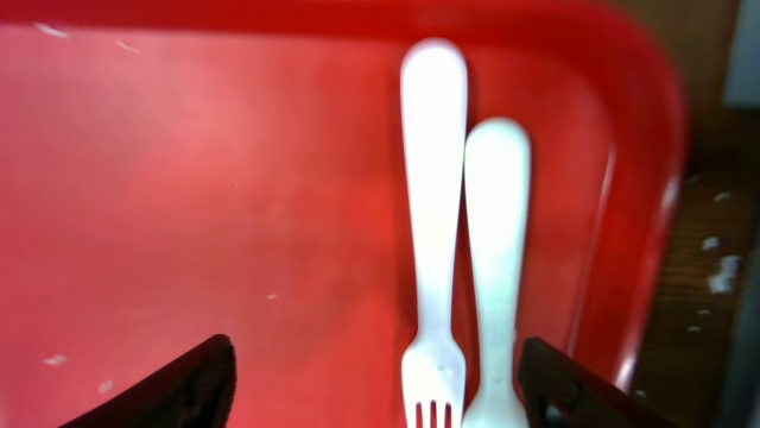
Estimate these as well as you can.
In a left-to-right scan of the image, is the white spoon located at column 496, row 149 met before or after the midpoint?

After

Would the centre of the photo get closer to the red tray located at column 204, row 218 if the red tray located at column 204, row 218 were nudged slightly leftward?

No

